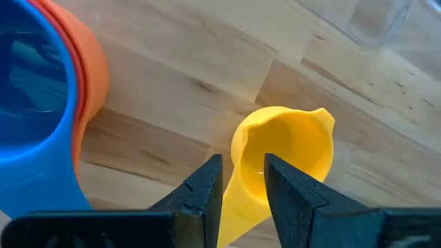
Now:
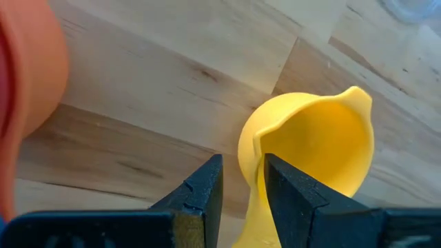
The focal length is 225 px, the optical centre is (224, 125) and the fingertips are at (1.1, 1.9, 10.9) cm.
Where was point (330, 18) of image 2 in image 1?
[300, 44]
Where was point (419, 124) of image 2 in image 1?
[388, 129]
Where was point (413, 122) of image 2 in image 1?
[382, 127]
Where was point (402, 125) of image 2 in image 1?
[372, 129]
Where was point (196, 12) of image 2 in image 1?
[195, 43]
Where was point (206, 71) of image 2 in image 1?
[202, 84]
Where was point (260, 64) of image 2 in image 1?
[245, 79]
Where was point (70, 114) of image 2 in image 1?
[108, 114]
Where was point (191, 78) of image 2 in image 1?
[192, 90]
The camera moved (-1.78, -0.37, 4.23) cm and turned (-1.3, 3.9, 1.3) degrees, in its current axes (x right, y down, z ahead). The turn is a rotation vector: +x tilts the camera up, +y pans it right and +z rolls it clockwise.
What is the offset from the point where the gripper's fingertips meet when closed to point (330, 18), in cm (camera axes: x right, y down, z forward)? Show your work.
In image 1: (300, 44)
Lens distortion: small
Corrected for the turn = (300, 44) rotated by (1.3, -3.9, -1.3) degrees = (282, 38)
Disparity in x = 282 - 330 = -48 px
Pixels from centre = 282 - 224 = 58 px
Depth = (focal length * move right - pixels from centre * move ahead) / disparity = (225 * (-1.78) - 58 * 4.23) / (-48) = (-400.5 - 245.34) / (-48) = -645.84 / (-48) = 13.5 cm
Right of the camera = (x - centre x) * depth / focal length = (330 - 224) * 13.5 / 225 = 6.4 cm
Down from the camera = (y - centre y) * depth / focal length = (18 - 125) * 13.5 / 225 = -6.4 cm
From the fingertips = (right, down, depth) - fingertips = (6.4, -6.4, 13.5) - (1.1, 1.9, 10.9) = (5.3, -8.3, 2.6) cm
Is that point where the fingertips would close? no
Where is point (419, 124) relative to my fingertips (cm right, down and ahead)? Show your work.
In image 1: (388, 129)
Lens distortion: small
Corrected for the turn = (388, 129) rotated by (1.3, -3.9, -1.3) degrees = (366, 120)
Disparity in x = 366 - 419 = -53 px
Pixels from centre = 366 - 224 = 142 px
Depth = (focal length * move right - pixels from centre * move ahead) / disparity = (225 * (-1.78) - 142 * 4.23) / (-53) = (-400.5 - 600.66) / (-53) = -1001.16 / (-53) = 18.9 cm
Right of the camera ≈ 16.6 cm
Down from the camera ≈ -0.1 cm
From the fingertips = (right, down, depth) - fingertips = (16.6, -0.1, 18.9) - (1.1, 1.9, 10.9) = (15.5, -2.0, 8.0) cm
Is that point where the fingertips would close? no
